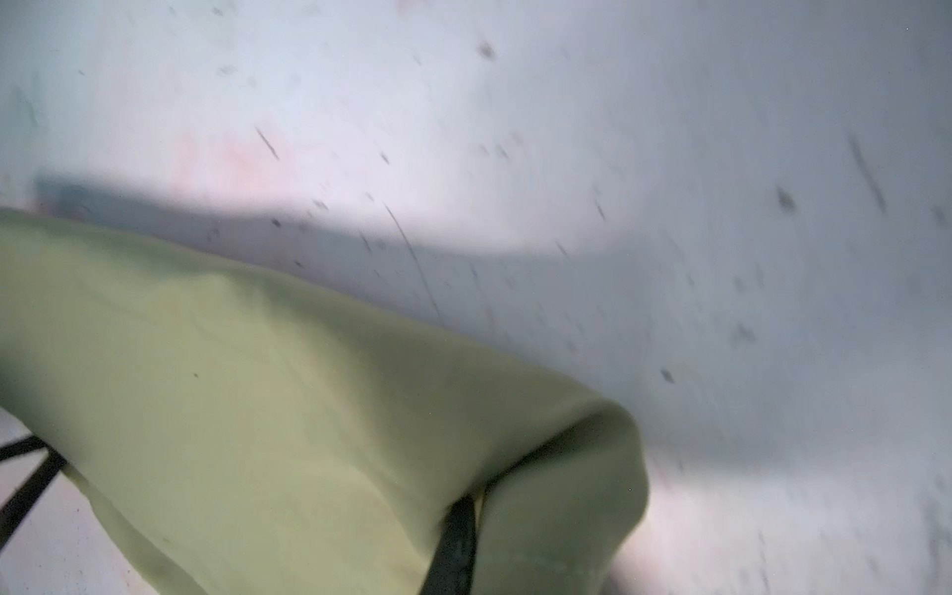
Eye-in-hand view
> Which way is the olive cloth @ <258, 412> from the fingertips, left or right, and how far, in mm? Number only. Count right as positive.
-101
